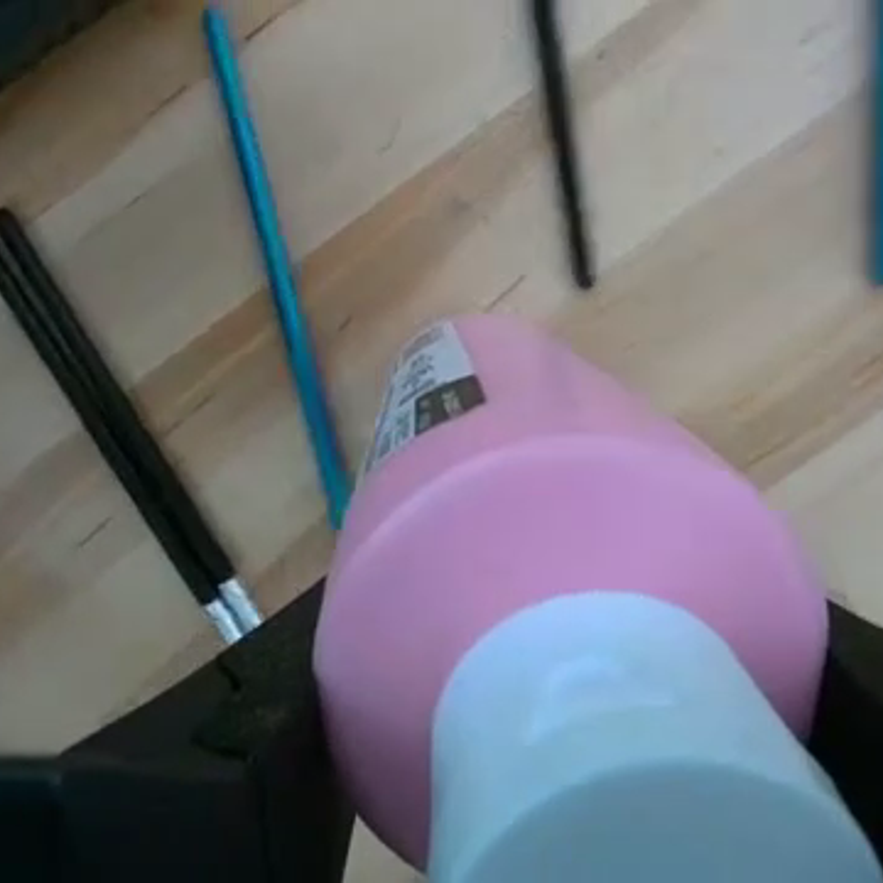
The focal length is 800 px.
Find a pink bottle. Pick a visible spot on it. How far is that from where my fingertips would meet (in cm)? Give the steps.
Where the fingertips would meet: pixel (534, 587), depth: about 11.0 cm
Pink bottle: pixel (570, 661), depth: about 6.1 cm
Forward = object depth - fingertip depth = 6.1 - 11.0 = -4.9 cm
Right of the fingertips: about -0.2 cm
Down from the fingertips: about -0.3 cm
Total distance = sqrt(forward^2 + right^2 + down^2) = sqrt((-4.9)^2 + (-0.2)^2 + (-0.3)^2) = 4.9 cm
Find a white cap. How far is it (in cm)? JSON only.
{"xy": [626, 771], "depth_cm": 4.8}
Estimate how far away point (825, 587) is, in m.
0.234
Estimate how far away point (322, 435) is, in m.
0.204
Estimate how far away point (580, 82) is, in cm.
19.1
